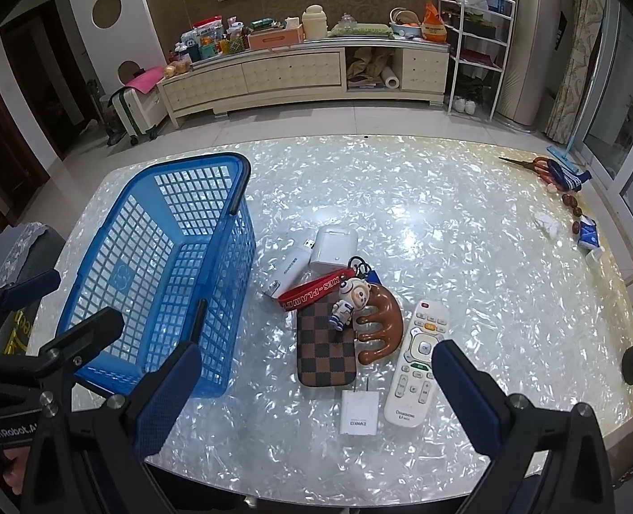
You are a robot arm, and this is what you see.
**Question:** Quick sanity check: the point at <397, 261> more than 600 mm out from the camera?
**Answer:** no

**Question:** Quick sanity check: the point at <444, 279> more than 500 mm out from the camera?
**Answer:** no

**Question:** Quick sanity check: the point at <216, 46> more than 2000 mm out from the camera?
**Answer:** no

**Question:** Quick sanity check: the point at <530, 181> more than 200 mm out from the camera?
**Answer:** yes

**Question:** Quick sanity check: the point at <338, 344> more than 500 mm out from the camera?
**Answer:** no

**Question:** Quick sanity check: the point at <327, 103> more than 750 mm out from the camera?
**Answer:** yes

